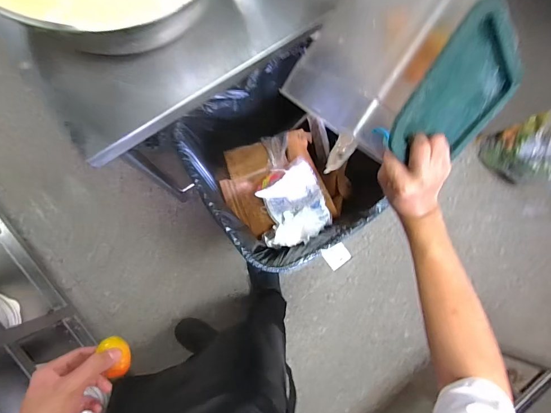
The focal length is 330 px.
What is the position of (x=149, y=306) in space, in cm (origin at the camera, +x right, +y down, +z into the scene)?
(-51.1, 41.0, 131.3)

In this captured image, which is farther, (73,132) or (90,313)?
(90,313)

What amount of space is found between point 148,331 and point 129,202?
0.527 metres

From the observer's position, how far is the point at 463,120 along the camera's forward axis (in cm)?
46.0

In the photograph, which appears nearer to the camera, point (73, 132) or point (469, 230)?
point (73, 132)

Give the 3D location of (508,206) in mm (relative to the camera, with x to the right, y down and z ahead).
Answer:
(1093, 2, 1521)

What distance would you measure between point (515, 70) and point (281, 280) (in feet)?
3.539

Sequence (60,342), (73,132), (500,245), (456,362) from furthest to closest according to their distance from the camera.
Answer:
(500,245), (60,342), (73,132), (456,362)

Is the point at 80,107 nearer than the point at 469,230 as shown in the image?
Yes

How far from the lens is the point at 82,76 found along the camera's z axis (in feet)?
1.678

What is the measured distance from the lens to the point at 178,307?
1321mm

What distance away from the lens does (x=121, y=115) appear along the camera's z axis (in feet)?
1.809

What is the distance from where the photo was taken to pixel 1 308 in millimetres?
1034

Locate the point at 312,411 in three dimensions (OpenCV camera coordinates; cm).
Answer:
(15.4, 86.1, 131.5)

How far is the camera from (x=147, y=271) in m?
1.330

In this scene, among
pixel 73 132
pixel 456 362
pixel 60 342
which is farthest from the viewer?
pixel 60 342

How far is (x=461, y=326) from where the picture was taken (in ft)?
1.365

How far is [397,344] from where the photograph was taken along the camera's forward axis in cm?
137.0

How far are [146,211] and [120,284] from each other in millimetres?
311

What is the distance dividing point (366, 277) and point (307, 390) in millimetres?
540

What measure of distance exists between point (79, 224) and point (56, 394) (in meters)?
1.133

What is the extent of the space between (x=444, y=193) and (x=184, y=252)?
1201mm

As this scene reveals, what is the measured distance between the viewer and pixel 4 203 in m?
1.310
